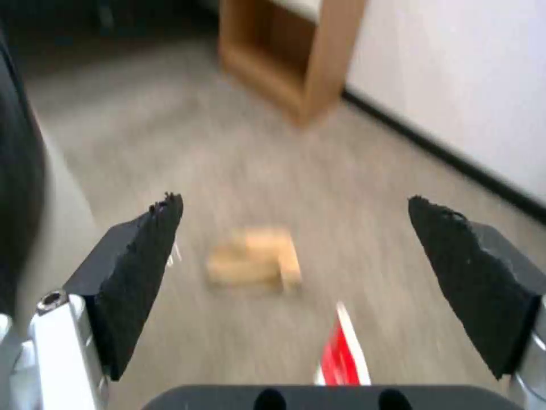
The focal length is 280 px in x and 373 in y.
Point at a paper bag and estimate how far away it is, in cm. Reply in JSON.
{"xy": [256, 262], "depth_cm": 54.9}
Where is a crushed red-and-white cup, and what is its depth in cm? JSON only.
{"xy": [342, 352], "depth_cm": 45.3}
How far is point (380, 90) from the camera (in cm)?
106.5
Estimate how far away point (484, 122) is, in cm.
90.0
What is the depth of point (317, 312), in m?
0.566
